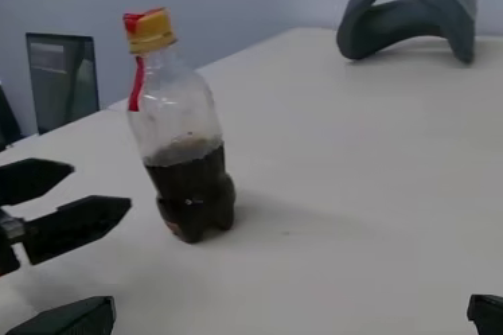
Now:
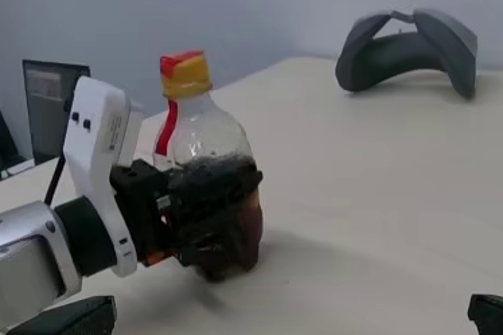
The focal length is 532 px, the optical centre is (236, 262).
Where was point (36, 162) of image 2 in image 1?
[38, 136]
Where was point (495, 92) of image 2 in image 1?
[496, 56]
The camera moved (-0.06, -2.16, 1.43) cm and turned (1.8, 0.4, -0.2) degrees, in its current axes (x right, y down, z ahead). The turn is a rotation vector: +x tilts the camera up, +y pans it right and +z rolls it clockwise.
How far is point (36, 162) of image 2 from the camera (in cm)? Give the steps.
In image 1: (38, 136)
Lens distortion: small
Without the rotation = (38, 136) rotated by (-1.8, -0.4, 0.2) degrees = (36, 153)
Shift in y = 153 - 162 = -9 px, too small to triangulate
Depth ≈ 102.3 cm
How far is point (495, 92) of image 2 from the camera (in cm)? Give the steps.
In image 1: (496, 56)
Lens distortion: small
Without the rotation = (496, 56) rotated by (-1.8, -0.4, 0.2) degrees = (489, 77)
Shift in y = 77 - 92 = -15 px
Pixels from centre = 77 - 262 = -185 px
Depth = (focal length * move down - pixels from centre * move ahead) / shift = (532 * (-2.16) - (-185) * 1.43) / (-15) = (-1149.12 - (-264.55)) / (-15) = -884.57 / (-15) = 59.0 cm
